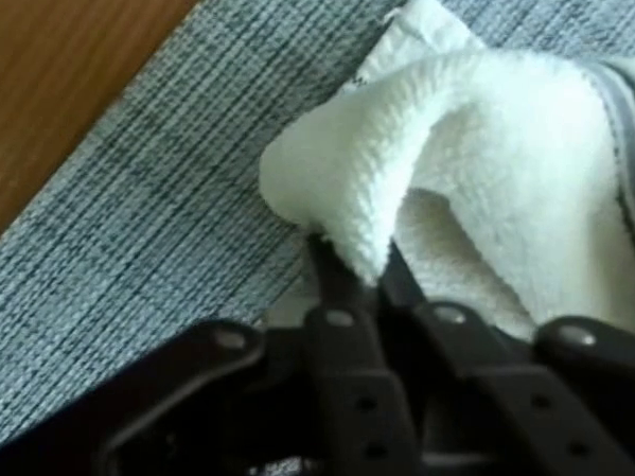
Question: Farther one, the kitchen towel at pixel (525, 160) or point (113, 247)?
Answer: point (113, 247)

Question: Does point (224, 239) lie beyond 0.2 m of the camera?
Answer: yes

